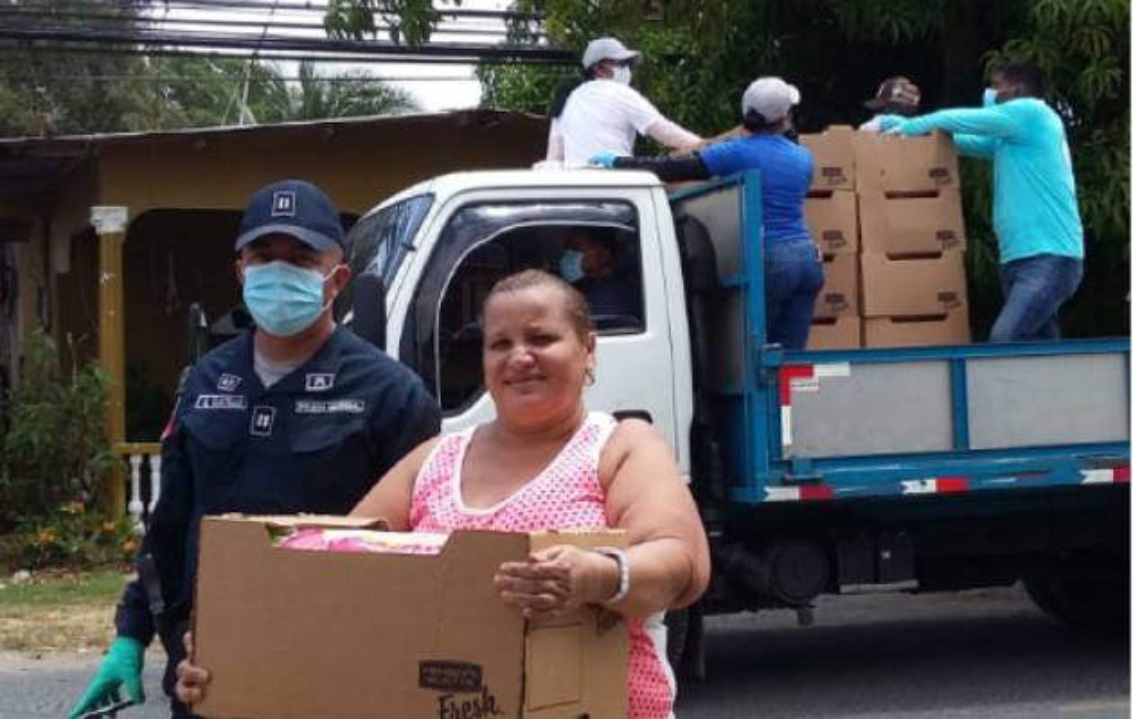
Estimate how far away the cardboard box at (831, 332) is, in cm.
750.4
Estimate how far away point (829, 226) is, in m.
7.531
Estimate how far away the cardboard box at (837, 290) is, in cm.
752.3
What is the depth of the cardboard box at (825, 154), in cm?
753.9
